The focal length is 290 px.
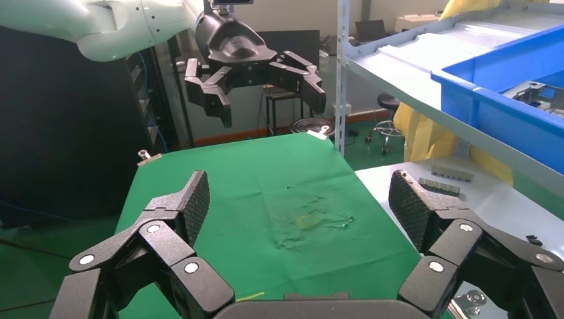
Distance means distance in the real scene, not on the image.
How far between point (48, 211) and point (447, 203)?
228.1 centimetres

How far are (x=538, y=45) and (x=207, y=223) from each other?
26.06 inches

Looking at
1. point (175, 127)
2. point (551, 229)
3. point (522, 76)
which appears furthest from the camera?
point (175, 127)

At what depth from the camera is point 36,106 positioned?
1.457 m

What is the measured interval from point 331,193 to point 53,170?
1734 millimetres

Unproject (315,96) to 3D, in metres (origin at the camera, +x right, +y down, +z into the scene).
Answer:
(0.032, -0.067, 0.296)

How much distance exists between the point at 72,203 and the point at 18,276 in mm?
449

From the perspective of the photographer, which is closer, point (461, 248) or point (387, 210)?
point (461, 248)

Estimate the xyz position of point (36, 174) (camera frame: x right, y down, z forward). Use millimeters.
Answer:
(-1420, 68, 1646)

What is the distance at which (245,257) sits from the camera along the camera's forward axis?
0.549m

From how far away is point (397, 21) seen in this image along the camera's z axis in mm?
2287

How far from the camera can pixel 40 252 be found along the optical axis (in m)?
1.717

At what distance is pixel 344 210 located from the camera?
0.636 m

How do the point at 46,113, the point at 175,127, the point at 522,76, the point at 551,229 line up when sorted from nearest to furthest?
the point at 522,76 → the point at 551,229 → the point at 46,113 → the point at 175,127

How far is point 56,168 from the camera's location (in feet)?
5.416

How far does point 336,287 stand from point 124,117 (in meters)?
1.528

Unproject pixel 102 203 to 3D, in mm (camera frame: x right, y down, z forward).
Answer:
(-1150, 256, 1828)

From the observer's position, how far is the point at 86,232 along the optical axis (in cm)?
184.1

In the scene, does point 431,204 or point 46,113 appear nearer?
point 431,204

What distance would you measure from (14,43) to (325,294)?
5.606 feet

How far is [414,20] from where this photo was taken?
213.8 centimetres

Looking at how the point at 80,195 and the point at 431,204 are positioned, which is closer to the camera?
the point at 431,204

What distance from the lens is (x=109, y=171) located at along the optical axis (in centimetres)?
172.5
